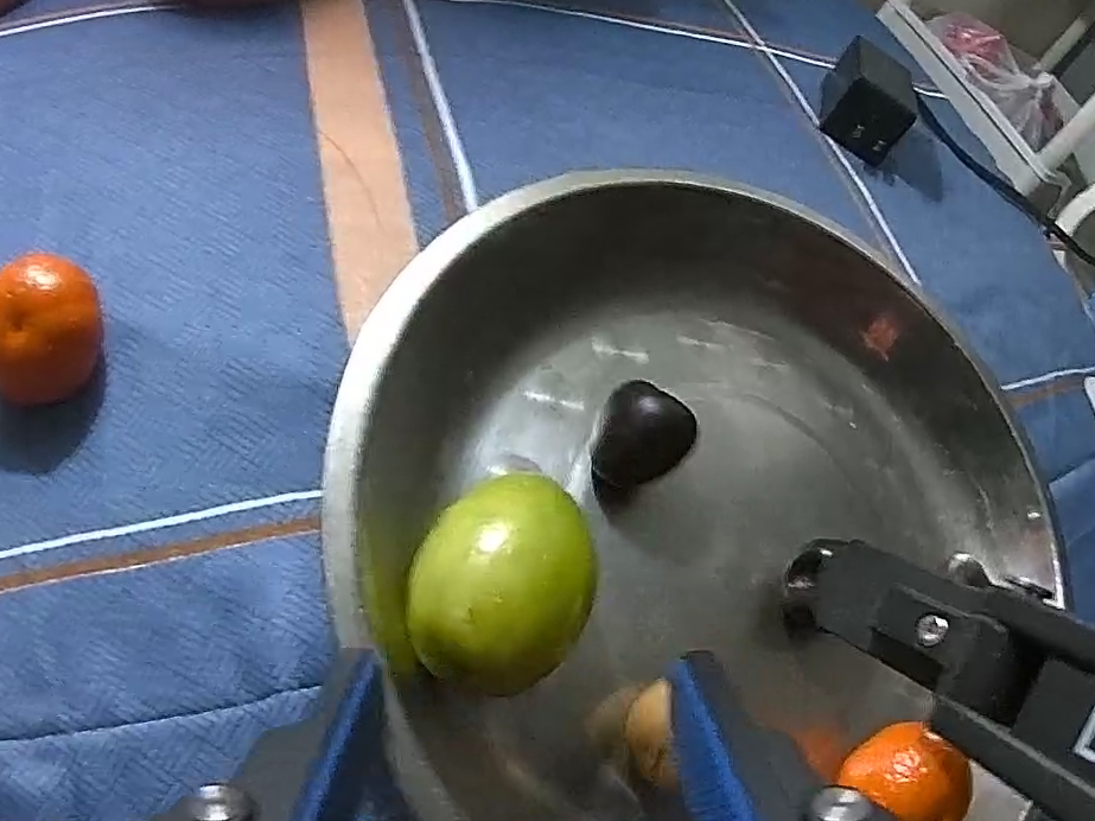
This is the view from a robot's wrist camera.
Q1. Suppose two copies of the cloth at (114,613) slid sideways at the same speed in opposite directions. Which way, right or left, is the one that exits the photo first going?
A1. left

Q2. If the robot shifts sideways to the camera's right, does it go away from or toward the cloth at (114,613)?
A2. away from

